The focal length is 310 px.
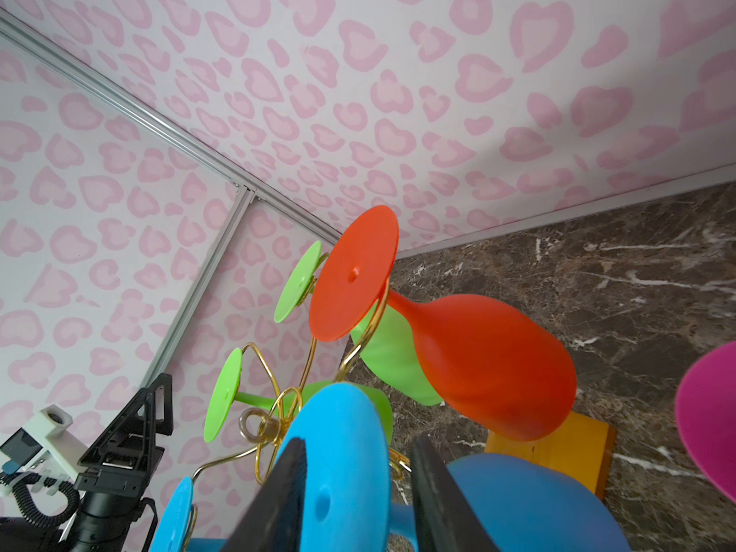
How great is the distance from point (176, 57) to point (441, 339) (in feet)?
2.064

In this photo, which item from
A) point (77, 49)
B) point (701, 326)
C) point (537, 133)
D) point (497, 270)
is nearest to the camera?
point (701, 326)

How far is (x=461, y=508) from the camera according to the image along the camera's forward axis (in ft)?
0.216

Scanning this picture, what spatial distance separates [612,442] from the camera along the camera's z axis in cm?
31.8

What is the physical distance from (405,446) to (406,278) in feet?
1.126

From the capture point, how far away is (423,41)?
14.33 inches

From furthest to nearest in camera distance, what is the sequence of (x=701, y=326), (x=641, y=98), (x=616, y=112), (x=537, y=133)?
(x=537, y=133), (x=616, y=112), (x=641, y=98), (x=701, y=326)

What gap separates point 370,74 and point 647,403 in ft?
1.562

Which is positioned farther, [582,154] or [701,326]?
[582,154]

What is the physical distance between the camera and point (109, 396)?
24.06 inches

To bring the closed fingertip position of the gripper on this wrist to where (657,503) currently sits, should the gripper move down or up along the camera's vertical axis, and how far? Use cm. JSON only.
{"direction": "down", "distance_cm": 13.7}

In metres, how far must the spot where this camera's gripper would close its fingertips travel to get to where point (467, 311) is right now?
0.126

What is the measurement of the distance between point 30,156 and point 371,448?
0.858 metres

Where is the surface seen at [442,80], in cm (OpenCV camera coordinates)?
(9.4, -23.1, 39.6)

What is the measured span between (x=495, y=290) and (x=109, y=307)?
0.758 m

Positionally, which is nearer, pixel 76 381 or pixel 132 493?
pixel 132 493

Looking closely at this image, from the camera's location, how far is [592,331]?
380 mm

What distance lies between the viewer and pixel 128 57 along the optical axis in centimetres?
55.4

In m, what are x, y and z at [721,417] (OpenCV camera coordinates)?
(0.202, 0.076, 0.184)

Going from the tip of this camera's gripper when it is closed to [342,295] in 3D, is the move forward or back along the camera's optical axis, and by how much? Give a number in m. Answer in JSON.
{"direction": "forward", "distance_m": 0.070}

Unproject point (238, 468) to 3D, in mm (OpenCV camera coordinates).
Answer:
(-313, 435, 726)

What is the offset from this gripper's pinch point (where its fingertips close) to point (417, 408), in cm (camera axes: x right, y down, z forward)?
(9.1, 16.6, 44.9)

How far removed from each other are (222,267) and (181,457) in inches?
16.15

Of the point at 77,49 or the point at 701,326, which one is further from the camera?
the point at 77,49

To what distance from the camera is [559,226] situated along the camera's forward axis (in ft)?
1.570

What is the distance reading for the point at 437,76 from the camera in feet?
1.291

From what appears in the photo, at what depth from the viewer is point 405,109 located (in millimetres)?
453
